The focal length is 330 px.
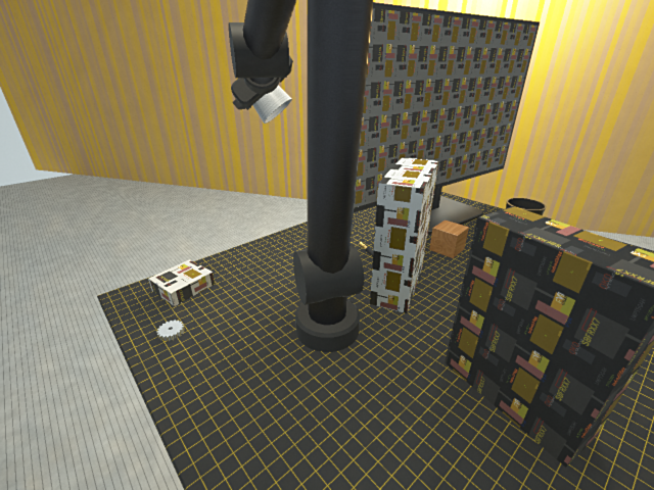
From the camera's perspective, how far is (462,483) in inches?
12.53

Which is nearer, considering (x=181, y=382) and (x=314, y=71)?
(x=314, y=71)

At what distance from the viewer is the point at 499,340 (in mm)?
360

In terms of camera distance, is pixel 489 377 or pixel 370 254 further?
pixel 370 254

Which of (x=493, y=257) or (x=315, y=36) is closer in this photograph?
(x=315, y=36)

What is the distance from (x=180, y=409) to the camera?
0.388 metres

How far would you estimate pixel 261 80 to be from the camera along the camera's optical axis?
553 mm

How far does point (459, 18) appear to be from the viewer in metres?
0.668

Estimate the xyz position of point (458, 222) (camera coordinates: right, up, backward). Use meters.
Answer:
(0.322, 0.056, -0.819)

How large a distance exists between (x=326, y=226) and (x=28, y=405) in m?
1.586

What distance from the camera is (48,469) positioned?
3.525ft

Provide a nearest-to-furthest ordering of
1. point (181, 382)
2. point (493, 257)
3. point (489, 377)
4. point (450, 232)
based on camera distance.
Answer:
point (493, 257) → point (489, 377) → point (181, 382) → point (450, 232)

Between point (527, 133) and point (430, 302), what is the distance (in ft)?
7.947

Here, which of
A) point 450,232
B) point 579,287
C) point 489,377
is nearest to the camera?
point 579,287

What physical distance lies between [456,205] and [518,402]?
0.638 m

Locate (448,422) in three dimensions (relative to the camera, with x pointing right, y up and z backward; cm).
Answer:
(13.5, -19.8, -37.3)

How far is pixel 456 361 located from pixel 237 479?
283 mm

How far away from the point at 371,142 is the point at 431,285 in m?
0.300

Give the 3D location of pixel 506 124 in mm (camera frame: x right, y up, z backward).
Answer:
(490, 331, -912)

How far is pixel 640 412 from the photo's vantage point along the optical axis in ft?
1.251

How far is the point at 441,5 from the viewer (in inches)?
87.63

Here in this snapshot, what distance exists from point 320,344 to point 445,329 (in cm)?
19.4

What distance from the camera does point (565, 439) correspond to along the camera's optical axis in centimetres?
32.2
